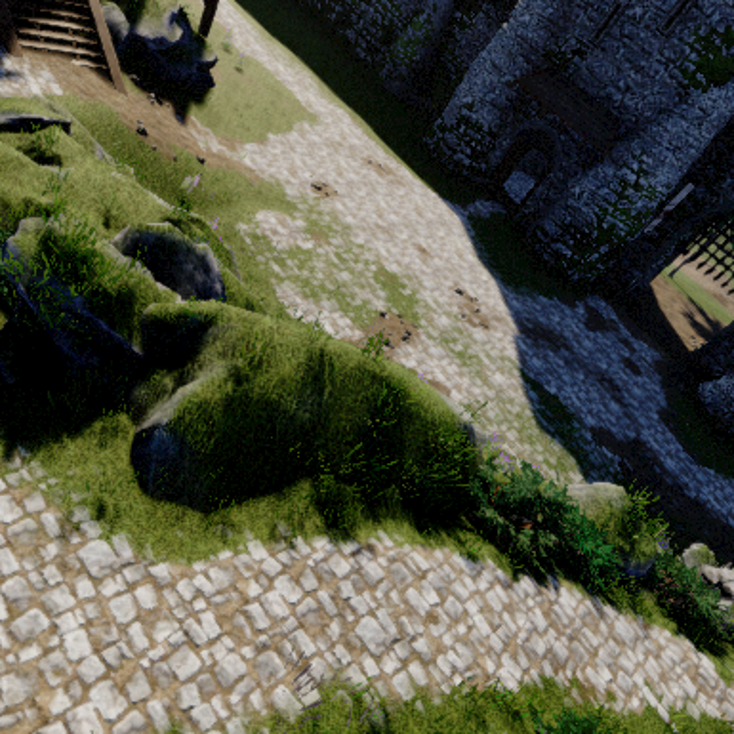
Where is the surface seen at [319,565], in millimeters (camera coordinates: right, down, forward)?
(-748, 2944, 8857)

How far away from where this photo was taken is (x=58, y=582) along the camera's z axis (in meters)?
6.95

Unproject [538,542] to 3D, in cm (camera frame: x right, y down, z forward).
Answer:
(319, 339, 1204)

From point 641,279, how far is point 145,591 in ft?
110

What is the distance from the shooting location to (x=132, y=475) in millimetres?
8342

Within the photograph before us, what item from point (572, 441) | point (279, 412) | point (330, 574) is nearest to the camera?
point (330, 574)

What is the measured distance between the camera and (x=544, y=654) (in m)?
10.4

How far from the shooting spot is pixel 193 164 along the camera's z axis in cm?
1997

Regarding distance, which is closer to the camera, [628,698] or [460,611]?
[460,611]

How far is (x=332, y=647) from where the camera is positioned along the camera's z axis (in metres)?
8.09

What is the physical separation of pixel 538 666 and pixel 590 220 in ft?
82.6

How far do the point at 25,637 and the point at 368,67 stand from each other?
138 ft

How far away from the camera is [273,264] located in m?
19.3

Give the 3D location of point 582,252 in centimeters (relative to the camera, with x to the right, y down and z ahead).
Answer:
(1018, -546, 3160)

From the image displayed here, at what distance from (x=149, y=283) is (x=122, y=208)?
389 cm

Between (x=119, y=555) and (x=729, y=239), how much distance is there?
115 ft

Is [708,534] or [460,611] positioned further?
[708,534]

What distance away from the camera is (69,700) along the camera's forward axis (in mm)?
6108

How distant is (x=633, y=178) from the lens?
29729 millimetres

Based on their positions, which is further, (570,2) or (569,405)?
(570,2)

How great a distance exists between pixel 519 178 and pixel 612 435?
73.4 feet

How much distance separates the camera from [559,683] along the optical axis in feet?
33.6

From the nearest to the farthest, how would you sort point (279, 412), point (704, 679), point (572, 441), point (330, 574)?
point (330, 574) → point (279, 412) → point (704, 679) → point (572, 441)
